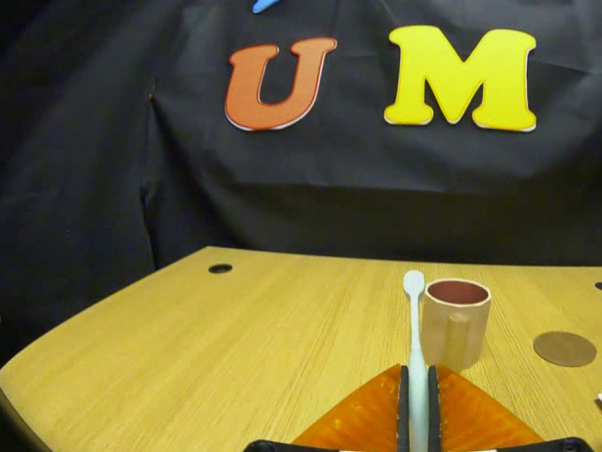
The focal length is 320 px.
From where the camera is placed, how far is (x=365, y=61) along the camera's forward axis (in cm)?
62.6

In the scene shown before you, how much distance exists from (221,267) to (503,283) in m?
0.564

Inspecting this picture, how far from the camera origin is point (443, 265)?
0.598 meters

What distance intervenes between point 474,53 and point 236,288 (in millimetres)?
717

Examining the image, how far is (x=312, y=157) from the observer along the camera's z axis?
0.697 metres

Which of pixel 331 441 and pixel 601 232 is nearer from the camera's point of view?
pixel 331 441

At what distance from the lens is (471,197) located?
0.573 metres

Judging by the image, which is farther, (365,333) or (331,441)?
(365,333)

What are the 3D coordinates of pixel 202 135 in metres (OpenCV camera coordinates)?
(-0.276, -0.260, 0.764)

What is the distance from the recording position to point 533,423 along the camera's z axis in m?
0.166

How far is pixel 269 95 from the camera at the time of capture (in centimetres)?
71.4

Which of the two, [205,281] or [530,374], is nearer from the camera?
[530,374]

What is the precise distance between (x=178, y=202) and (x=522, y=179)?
0.862 meters

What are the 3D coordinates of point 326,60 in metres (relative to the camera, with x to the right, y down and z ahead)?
(0.022, -0.448, 0.659)

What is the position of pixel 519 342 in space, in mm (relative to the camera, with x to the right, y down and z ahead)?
(260, 169, 292)

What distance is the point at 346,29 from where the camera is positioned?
0.629 m

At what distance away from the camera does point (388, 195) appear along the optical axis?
0.643 m

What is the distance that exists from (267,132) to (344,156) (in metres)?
0.206

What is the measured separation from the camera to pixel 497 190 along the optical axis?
1.795 ft

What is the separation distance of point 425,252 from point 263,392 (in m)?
0.514

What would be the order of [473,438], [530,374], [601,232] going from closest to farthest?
[473,438] < [530,374] < [601,232]

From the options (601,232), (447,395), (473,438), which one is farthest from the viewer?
(601,232)

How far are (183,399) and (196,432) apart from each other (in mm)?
51
